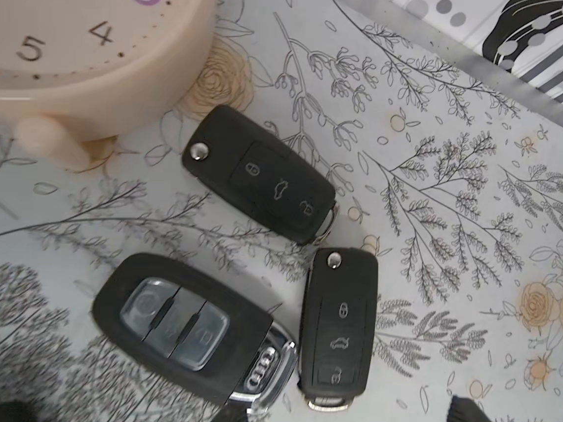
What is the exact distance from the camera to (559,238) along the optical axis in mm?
193

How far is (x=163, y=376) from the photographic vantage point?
0.136m

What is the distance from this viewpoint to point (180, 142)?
161 mm

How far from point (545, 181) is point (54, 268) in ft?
0.889

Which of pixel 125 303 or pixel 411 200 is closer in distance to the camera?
pixel 125 303

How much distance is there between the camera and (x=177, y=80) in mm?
142

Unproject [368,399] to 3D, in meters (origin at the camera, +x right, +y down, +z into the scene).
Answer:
(0.045, 0.090, 0.161)

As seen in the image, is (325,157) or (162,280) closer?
(162,280)

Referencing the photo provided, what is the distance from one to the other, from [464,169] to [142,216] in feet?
0.566

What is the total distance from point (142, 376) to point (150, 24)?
0.417ft

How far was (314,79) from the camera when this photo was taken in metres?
0.175

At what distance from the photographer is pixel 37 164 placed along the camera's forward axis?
0.151m

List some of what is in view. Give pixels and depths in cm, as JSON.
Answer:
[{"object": "car key", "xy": [338, 328], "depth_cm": 14.8}, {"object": "clock", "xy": [17, 30], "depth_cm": 12.7}]

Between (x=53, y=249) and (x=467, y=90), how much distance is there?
224 millimetres

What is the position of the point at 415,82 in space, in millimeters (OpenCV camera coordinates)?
(79, -70, 186)

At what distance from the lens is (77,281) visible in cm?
14.8

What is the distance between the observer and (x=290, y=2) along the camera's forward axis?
6.99 inches

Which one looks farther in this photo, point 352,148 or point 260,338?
point 352,148
